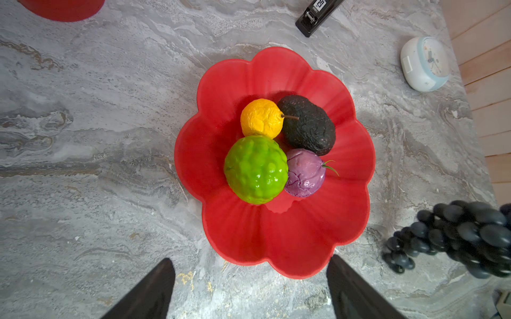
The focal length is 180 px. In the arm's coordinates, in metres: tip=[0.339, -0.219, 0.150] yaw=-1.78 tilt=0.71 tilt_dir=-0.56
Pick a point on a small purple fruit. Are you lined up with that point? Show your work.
Small purple fruit: pixel (307, 167)
Spot straight below the gripper: (222, 236)
Error right in the picture ≈ 0.096 m
Error up in the picture ≈ 0.067 m
Picture right, in the arm's axes = (cos(yaw), sin(yaw)) = (cos(-1.78), sin(-1.78)) = (-0.208, -0.978)
Picture up, in the arm's axes = (-sin(yaw), cos(yaw)) = (0.978, -0.208)
Move = error right × picture right + error up × picture up = 0.096 × (-0.208, -0.978) + 0.067 × (0.978, -0.208) = (0.046, -0.108) m
New position = tip + move = (0.339, -0.219) + (0.046, -0.108) = (0.385, -0.327) m
Length of the move = √(0.046² + (-0.108)²) = 0.117 m
Lined up (within 0.02 m)? 0.117 ≥ 0.02, so no
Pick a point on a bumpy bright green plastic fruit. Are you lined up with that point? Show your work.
Bumpy bright green plastic fruit: pixel (256, 160)
Spot straight below the gripper: (222, 236)
Error right in the picture ≈ 0.027 m
Error up in the picture ≈ 0.069 m
Picture right, in the arm's axes = (cos(yaw), sin(yaw)) = (cos(-1.78), sin(-1.78)) = (-0.208, -0.978)
Picture up, in the arm's axes = (-sin(yaw), cos(yaw)) = (0.978, -0.208)
Move = error right × picture right + error up × picture up = 0.027 × (-0.208, -0.978) + 0.069 × (0.978, -0.208) = (0.062, -0.041) m
New position = tip + move = (0.339, -0.219) + (0.062, -0.041) = (0.401, -0.260) m
Length of the move = √(0.062² + (-0.041)²) = 0.074 m
Lined up (within 0.02 m)? 0.074 ≥ 0.02, so no
